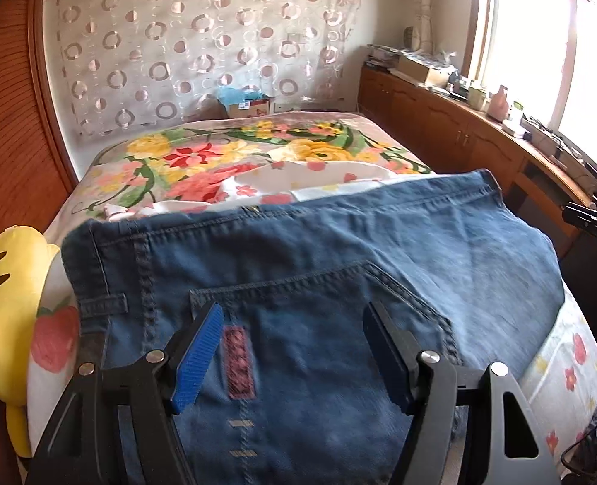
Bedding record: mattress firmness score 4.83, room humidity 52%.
Depth estimate for the surface at 120,261, please. Answer: Roughly 16.3 centimeters.
For the back pocket near 320,317 and the surface at 410,375, which is farther from the camera? Answer: The back pocket near 320,317.
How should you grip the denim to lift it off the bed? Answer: Pinch a fold of the fabric firmly
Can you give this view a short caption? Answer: Robot gripper above clothing in a bedroom
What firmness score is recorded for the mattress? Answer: The mattress's recorded firmness score is 4.83.
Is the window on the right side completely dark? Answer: No, it's bright
Which one's further back, the folded jeans near 299,247 or the surface at 379,201? Answer: The surface at 379,201.
